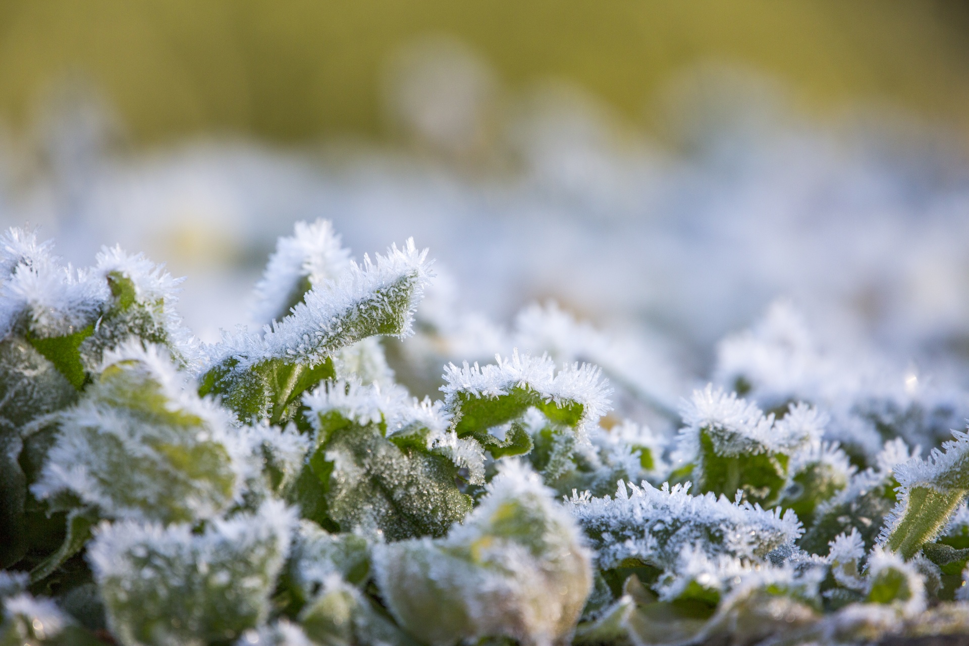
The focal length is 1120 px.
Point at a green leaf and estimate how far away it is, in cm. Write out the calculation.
Position in the image: (145, 445)
Opposite edges: (59, 430), (239, 465)
Span in pixels = √((239 − 59)² + (465 − 430)²) = 183 px
True span ≈ 2.0 cm
Depth = focal length × true span ÷ span in pixels = 1120 × 2.0 ÷ 183 = 12.2 cm
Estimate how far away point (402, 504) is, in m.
0.137
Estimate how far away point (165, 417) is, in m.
0.123
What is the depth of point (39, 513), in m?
0.131
